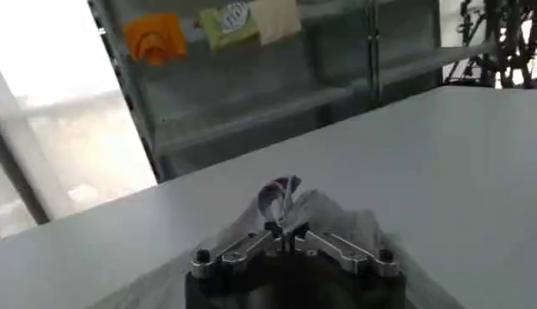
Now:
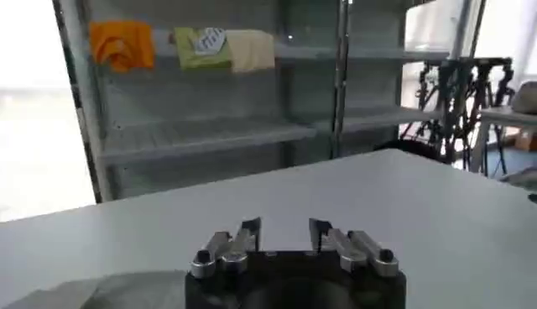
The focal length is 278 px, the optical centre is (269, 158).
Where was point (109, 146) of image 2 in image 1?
[158, 138]
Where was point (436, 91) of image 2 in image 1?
[483, 22]
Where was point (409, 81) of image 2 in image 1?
[449, 17]
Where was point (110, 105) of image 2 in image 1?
[152, 101]
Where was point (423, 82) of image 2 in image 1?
[465, 14]
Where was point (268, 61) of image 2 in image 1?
[295, 25]
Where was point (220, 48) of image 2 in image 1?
[245, 21]
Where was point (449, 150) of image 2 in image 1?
[506, 84]
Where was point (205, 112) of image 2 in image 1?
[239, 91]
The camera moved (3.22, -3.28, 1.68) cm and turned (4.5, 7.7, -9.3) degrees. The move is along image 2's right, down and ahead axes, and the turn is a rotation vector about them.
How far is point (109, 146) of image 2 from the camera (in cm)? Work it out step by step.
Match in image 1: (158, 138)
Lens distortion: small
With the camera's turn undone = (158, 138) rotated by (-4.5, -7.7, 9.3) degrees = (116, 137)
Shift in y = 137 - 146 = -9 px, too small to triangulate
Depth by eye ~ 104.4 cm
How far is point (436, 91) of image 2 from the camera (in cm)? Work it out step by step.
Match in image 1: (483, 22)
Lens distortion: small
With the camera's turn undone = (483, 22) rotated by (-4.5, -7.7, 9.3) degrees = (439, 87)
Shift in y = 87 - 91 = -4 px, too small to triangulate
Depth by eye ~ 204.3 cm
